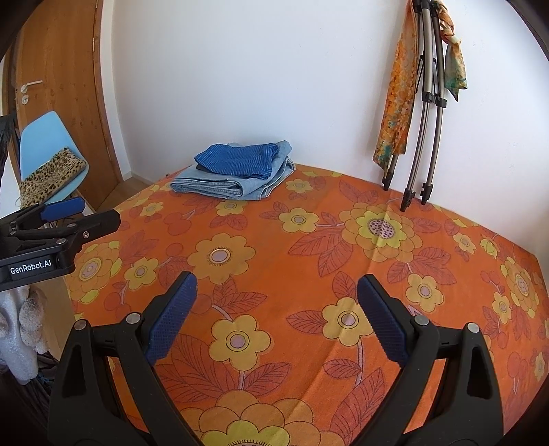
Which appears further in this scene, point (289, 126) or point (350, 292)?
point (289, 126)

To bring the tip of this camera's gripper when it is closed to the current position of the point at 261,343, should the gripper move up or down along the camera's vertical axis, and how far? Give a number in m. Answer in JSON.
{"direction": "down", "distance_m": 0.105}

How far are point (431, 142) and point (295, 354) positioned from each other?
48.9 centimetres

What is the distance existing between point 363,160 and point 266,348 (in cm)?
47.2

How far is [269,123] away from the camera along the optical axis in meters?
0.583

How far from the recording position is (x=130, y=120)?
1.084m

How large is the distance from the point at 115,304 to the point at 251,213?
0.299 meters

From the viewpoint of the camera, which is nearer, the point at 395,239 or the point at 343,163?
the point at 395,239

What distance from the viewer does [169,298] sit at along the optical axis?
82mm

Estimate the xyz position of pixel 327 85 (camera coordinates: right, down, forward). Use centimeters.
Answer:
(12.7, -32.0, 43.6)

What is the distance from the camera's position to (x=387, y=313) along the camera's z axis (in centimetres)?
7.6

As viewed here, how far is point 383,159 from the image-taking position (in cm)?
42.6

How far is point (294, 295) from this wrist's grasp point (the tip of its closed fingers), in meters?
0.147

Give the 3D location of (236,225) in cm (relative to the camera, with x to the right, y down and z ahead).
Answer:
(-7.1, 1.6, 38.2)

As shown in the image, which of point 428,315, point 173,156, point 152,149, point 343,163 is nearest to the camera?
point 428,315

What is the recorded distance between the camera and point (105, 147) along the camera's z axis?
1194 millimetres

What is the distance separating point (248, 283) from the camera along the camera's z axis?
0.907 feet

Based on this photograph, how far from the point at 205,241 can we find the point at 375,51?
535 millimetres

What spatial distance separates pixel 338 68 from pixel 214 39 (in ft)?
1.429

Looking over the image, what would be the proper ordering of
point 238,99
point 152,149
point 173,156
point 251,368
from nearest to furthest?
point 251,368
point 238,99
point 173,156
point 152,149

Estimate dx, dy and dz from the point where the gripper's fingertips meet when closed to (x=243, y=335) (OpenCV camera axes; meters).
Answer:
(-0.038, 0.100, 0.085)

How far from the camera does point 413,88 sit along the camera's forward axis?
295mm

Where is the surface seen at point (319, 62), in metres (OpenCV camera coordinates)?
(0.107, -0.377, 0.408)

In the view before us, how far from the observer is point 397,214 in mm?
394

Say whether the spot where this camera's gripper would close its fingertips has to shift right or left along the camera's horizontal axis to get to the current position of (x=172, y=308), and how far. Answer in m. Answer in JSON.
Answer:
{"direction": "left", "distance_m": 0.047}

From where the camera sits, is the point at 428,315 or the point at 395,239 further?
the point at 395,239

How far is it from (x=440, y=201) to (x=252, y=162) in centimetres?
48.4
